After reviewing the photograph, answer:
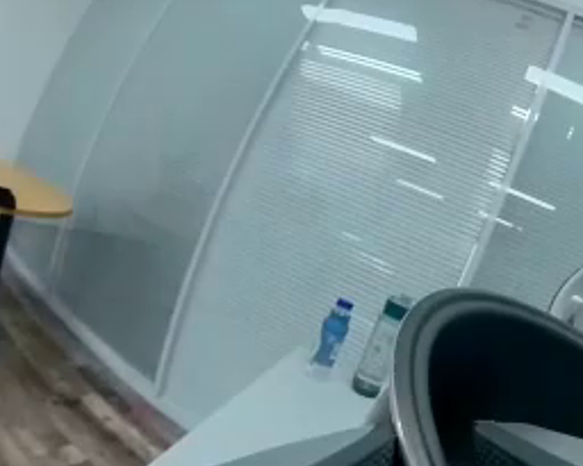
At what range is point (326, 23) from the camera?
1.52m

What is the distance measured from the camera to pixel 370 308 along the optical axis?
1.23m

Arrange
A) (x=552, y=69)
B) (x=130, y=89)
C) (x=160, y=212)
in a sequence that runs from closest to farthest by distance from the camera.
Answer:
(x=552, y=69) → (x=160, y=212) → (x=130, y=89)

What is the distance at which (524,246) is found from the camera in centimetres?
101.1

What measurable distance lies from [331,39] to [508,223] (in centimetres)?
113.5

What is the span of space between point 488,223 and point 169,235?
1.41 metres

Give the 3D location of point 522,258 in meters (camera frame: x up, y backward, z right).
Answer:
(-0.084, -1.010, 0.792)

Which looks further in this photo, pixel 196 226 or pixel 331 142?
pixel 196 226

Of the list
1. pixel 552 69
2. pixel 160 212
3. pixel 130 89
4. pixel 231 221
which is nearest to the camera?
pixel 552 69

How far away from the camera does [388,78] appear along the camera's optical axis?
1339 millimetres

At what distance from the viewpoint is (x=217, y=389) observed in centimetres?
149.1

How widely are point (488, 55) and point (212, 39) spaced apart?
139.0cm

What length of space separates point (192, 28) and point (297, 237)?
1.40 m

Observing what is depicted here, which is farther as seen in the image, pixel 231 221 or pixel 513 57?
pixel 231 221

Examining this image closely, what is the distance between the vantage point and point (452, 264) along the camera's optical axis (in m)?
1.12

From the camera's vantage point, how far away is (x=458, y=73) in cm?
120.8

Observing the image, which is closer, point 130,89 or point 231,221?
point 231,221

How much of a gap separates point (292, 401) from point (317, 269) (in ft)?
2.37

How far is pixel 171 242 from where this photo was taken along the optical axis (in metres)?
1.70

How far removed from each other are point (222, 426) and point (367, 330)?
31.95 inches

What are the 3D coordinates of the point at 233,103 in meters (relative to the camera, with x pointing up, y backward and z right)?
(0.599, -1.662, -0.290)

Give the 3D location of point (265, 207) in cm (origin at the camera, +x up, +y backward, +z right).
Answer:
(10.3, -149.2, -10.9)

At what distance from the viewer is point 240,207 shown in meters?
1.55
